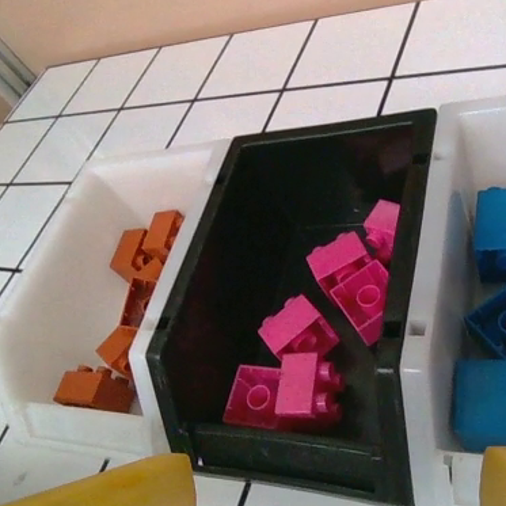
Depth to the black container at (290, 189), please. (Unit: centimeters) 32.1 centimeters
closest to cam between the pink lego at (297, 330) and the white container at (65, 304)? the pink lego
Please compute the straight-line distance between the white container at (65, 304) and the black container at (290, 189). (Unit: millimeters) 163 millimeters
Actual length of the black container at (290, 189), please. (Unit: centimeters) 18.0 centimeters
